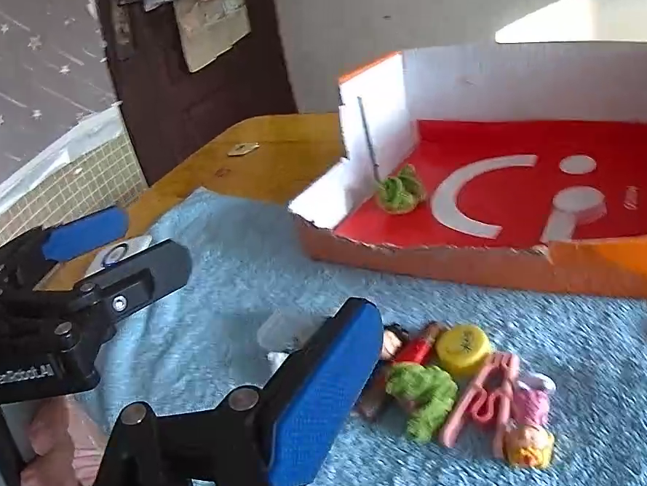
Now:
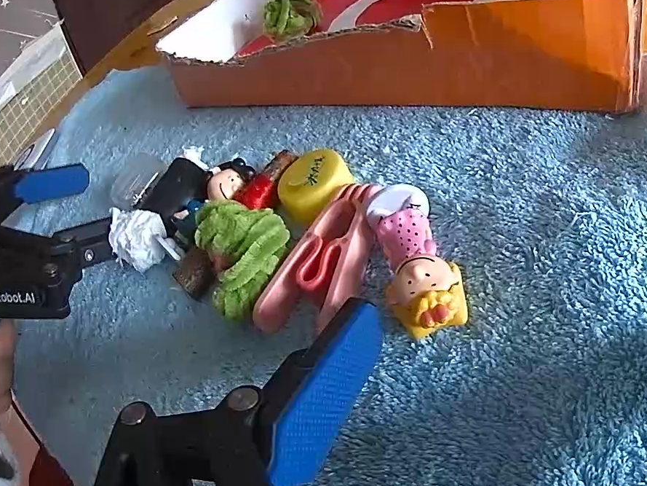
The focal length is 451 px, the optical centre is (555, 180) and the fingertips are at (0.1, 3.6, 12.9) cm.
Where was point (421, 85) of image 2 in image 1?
[529, 279]
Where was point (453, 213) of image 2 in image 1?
[567, 371]
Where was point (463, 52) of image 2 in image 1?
[566, 266]
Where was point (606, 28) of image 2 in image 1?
out of view
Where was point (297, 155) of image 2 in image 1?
[444, 326]
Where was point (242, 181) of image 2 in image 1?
[400, 340]
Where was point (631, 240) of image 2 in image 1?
out of view
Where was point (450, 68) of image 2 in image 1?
[557, 274]
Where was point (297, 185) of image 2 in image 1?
[455, 351]
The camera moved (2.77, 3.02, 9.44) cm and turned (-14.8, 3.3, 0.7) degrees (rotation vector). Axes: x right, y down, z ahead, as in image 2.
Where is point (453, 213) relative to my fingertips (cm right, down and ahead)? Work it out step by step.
Same point in image 1: (567, 371)
Lens distortion: small
Without the rotation = (567, 371) rotated by (14.8, -3.3, -0.7) degrees = (542, 245)
Shift in x = 542 - 453 = 89 px
Pixels from centre = 542 - 555 = -13 px
Depth = (focal length × move right - pixels from centre × move ahead) / shift = (451 × 2.77 - (-13) × 9.44) / 89 = (1249.27 - (-122.72)) / 89 = 1371.99 / 89 = 15.4 cm
Right of the camera = (x - centre x) × depth / focal length = (453 - 555) × 15.4 / 451 = -3.5 cm
Down from the camera = (y - centre y) × depth / focal length = (213 - 180) × 15.4 / 451 = 1.1 cm
Offset = (right, down, depth) - fingertips = (-3.5, 1.1, 15.4) - (0.1, 3.6, 12.9) = (-3.6, -2.5, 2.5) cm
If I closed now, would that point be between the fingertips? no
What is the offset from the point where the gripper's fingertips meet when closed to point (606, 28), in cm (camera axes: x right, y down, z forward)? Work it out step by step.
Same point in image 1: out of view, so can't triangulate
Depth by eye ≈ 15.2 cm
Right of the camera ≈ 1.8 cm
Down from the camera ≈ -5.3 cm
Offset = (right, down, depth) - fingertips = (1.8, -5.3, 15.2) - (0.1, 3.6, 12.9) = (1.7, -8.9, 2.3) cm
If I closed now, would that point be between the fingertips? no
